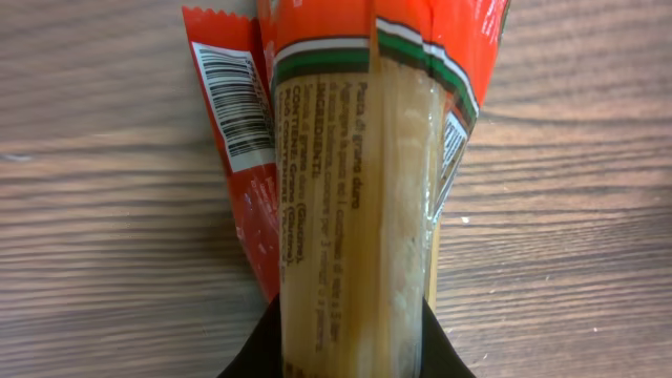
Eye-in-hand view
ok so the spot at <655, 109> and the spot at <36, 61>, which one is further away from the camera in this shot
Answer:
The spot at <655, 109> is the farther one.
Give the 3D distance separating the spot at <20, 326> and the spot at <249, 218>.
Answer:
Roughly 118 mm.
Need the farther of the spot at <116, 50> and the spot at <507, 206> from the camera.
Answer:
The spot at <507, 206> is more distant.
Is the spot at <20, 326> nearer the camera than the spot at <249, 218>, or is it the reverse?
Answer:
Looks like the spot at <249, 218>.
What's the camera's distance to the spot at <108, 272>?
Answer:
That's 141 mm.
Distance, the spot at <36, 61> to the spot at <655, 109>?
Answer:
Looks like 248 mm.
